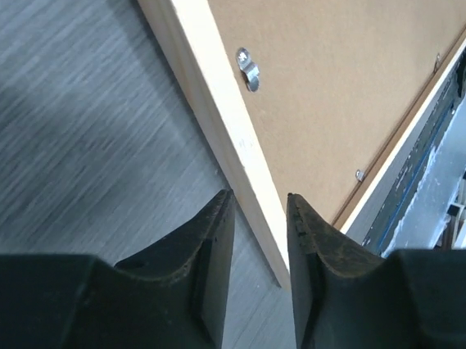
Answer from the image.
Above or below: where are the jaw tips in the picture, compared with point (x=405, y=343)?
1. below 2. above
2.

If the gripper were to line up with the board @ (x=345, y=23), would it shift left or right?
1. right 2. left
1.

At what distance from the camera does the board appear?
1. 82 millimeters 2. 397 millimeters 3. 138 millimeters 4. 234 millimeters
4.

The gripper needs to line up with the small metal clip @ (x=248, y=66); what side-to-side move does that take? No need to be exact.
5 millimeters left.

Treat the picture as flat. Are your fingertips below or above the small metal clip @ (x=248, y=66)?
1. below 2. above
1.

